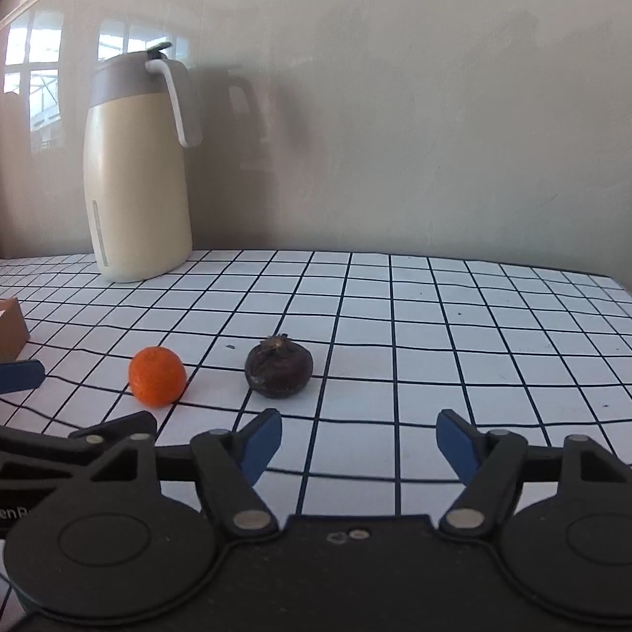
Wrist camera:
Measured in 3D, the distance from the mangosteen at [279, 370] to the tangerine at [156, 375] is 0.08 metres.
Looking through the camera, the tangerine at [156, 375] is about 0.20 metres away.
A gripper closing on the mangosteen at [279, 370] needs an opening of about 0.04 metres.
